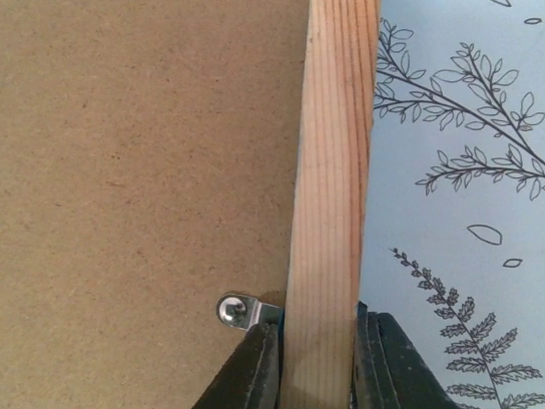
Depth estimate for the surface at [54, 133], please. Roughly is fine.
Around 12 cm.
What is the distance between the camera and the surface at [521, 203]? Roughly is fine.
10 cm or so.
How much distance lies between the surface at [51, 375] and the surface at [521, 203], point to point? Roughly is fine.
Somewhere around 13 cm.
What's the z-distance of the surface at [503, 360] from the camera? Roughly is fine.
The camera is 10 cm from the surface at [503, 360].
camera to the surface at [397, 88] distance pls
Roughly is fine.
11 cm.
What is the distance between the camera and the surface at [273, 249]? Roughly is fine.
Somewhere near 11 cm.
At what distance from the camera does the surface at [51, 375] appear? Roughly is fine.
Close to 12 cm.
